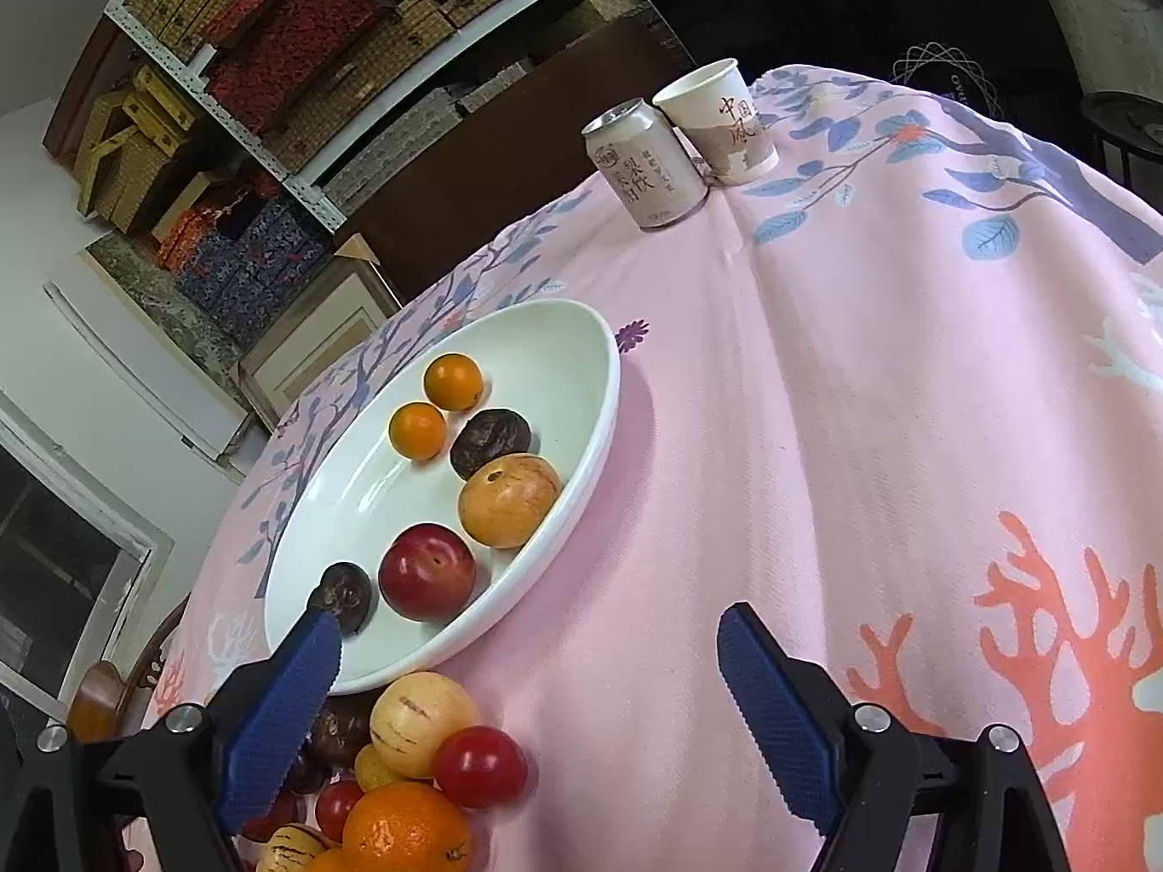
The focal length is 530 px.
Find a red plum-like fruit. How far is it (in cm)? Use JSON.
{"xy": [428, 571], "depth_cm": 20.1}
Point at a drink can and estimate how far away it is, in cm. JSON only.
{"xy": [644, 165], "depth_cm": 31.5}
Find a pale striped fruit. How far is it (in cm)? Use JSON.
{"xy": [422, 723], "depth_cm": 15.7}
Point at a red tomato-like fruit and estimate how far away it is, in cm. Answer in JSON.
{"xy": [479, 765], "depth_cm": 14.8}
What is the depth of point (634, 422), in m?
0.241
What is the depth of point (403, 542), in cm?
20.9
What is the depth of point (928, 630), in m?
0.102
